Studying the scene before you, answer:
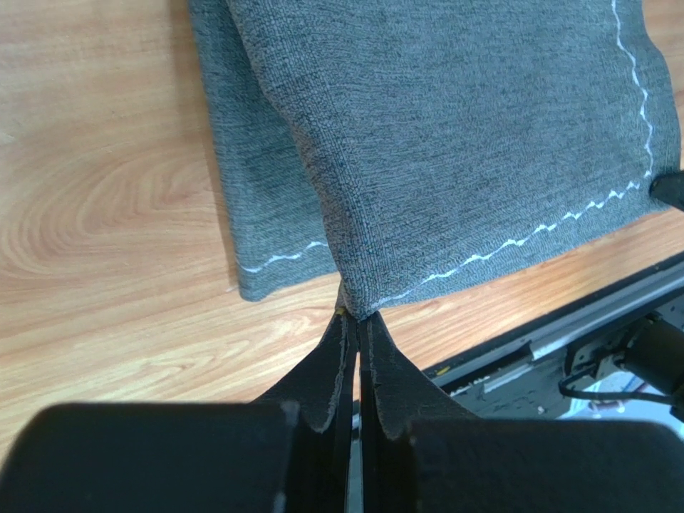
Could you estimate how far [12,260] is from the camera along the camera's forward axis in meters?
0.184

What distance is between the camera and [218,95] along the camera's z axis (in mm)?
186

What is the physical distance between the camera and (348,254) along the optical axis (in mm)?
143

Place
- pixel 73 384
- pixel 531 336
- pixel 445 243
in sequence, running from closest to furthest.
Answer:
1. pixel 445 243
2. pixel 73 384
3. pixel 531 336

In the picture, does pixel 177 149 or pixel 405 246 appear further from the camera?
pixel 177 149

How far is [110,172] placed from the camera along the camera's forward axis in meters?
0.186

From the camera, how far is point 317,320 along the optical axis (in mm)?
270

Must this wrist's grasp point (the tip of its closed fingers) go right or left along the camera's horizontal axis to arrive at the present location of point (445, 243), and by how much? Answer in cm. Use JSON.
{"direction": "right", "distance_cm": 3.2}

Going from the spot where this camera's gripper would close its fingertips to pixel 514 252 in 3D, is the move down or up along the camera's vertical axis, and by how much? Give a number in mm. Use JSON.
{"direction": "up", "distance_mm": 22}

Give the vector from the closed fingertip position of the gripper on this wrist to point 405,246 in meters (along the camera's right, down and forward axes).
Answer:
(0.016, -0.024, 0.004)

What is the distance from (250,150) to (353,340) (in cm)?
11.7

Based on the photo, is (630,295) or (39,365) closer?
(39,365)

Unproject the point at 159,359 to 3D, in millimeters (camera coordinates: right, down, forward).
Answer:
(-91, 52, 234)

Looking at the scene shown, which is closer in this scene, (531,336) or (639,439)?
(639,439)

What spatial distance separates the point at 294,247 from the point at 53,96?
0.115 meters

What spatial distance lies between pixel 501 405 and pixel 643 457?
417 mm

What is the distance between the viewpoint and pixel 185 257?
216 millimetres

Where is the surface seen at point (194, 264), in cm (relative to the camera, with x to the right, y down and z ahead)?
(-6.9, 0.4, 22.0)

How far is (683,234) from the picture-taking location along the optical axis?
1.417 feet

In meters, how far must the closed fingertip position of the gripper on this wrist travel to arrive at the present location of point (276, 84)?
0.083

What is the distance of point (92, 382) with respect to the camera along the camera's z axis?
22.3 cm

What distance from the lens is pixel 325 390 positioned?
0.272 ft

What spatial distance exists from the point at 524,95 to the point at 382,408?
180mm

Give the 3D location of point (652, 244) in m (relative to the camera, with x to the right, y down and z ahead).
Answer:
(0.287, -0.011, 0.414)

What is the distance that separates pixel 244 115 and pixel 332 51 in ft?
0.167

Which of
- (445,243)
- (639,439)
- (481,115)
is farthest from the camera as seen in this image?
(481,115)

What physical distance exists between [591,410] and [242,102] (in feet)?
1.667
